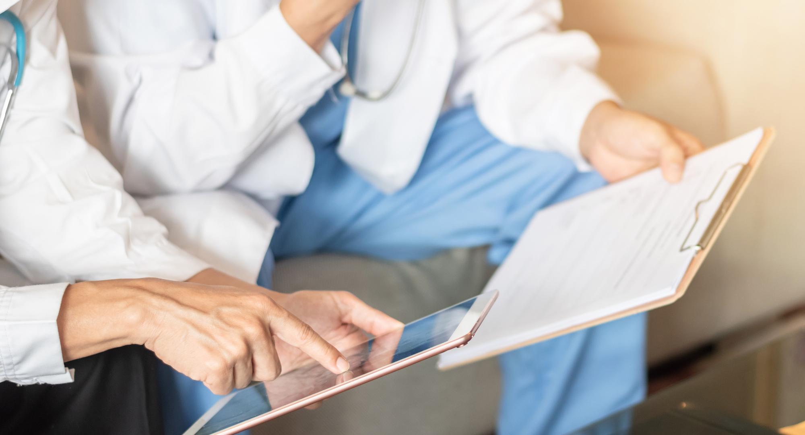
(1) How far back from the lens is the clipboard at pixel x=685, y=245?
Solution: 732 millimeters.
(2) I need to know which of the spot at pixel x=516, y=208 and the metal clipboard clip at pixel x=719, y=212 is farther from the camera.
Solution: The spot at pixel x=516, y=208.
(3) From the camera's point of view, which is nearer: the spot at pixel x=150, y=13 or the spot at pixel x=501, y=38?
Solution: The spot at pixel x=150, y=13.
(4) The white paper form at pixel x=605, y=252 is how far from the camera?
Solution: 805 millimeters.
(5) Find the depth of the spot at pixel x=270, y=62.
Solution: 758 millimeters.
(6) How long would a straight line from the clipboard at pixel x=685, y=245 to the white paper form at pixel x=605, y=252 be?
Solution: 87 millimeters.
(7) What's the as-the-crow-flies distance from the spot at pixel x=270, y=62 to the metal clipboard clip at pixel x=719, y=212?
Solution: 385 millimeters.
